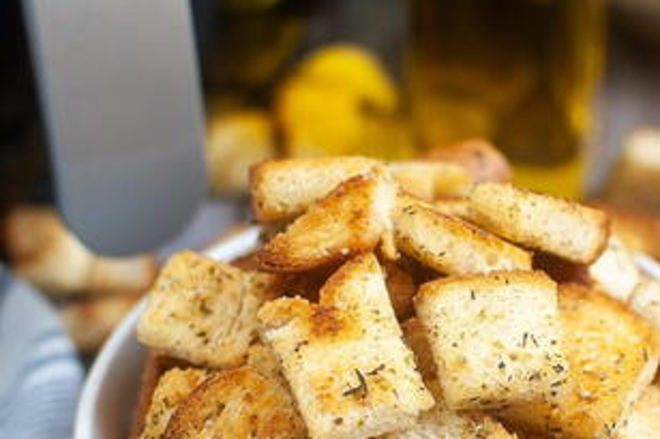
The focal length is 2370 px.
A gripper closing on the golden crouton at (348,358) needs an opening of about three centimetres.
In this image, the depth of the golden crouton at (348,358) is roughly forty centimetres.
